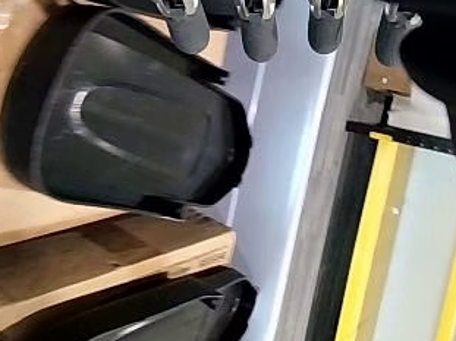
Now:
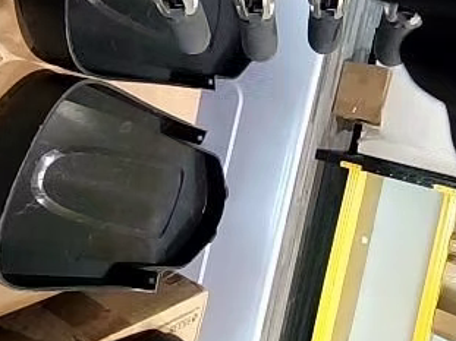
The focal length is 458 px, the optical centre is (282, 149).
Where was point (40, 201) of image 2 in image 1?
[76, 129]
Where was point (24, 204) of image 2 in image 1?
[61, 129]
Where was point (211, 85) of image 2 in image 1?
[234, 27]
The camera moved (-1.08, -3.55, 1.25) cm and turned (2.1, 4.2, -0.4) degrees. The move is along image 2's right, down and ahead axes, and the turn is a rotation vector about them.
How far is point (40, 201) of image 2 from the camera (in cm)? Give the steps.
In image 1: (76, 129)
Lens distortion: small
Corrected for the turn = (76, 129) rotated by (-2.1, -4.2, 0.4) degrees = (35, 144)
Parallax in y = 144 − 201 = -57 px
Pixels from centre = 144 − 149 = -5 px
Depth = (focal length × move down − pixels from centre × move ahead) / parallax = (458 × (-3.55) − (-5) × 1.25) / (-57) = (-1625.9 − (-6.25)) / (-57) = -1619.65 / (-57) = 28.4 cm
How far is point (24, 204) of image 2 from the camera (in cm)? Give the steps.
In image 1: (61, 129)
Lens distortion: small
Corrected for the turn = (61, 129) rotated by (-2.1, -4.2, 0.4) degrees = (18, 144)
Parallax in y = 144 − 204 = -60 px
Pixels from centre = 144 − 149 = -5 px
Depth = (focal length × move down − pixels from centre × move ahead) / parallax = (458 × (-3.55) − (-5) × 1.25) / (-60) = (-1625.9 − (-6.25)) / (-60) = -1619.65 / (-60) = 27.0 cm
